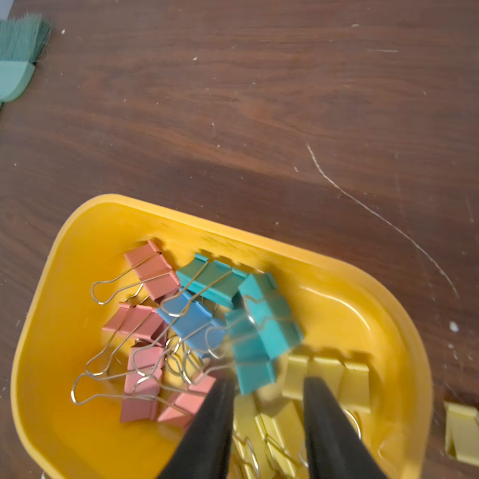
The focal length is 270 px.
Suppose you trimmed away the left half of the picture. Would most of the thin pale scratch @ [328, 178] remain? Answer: yes
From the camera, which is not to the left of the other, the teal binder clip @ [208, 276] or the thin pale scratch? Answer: the thin pale scratch
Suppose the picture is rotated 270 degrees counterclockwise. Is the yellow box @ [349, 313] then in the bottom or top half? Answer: bottom
